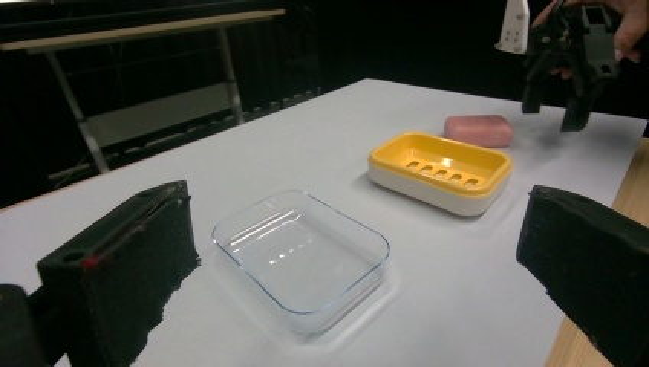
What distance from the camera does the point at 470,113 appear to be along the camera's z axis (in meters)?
0.552

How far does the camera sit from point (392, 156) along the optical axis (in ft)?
1.282

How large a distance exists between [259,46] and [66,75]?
1.101 meters

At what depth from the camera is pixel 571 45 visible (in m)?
0.353

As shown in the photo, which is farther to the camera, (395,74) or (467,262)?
(395,74)

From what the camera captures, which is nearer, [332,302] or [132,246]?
[132,246]

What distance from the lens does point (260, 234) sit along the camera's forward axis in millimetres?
312

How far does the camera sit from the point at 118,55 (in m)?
1.658

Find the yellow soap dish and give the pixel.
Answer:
[440, 170]

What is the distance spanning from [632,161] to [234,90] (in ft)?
5.845

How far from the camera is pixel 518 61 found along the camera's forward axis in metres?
0.764

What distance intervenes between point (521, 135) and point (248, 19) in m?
1.265

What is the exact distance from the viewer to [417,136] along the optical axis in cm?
40.2

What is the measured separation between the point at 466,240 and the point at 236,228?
0.671ft

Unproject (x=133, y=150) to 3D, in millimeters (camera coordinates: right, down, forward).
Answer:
(-1126, -197, 1950)

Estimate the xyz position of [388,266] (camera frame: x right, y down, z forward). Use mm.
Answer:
(51, 67, 267)

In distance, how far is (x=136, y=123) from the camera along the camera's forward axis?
5.468ft

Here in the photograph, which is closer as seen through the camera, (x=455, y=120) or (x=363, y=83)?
(x=455, y=120)
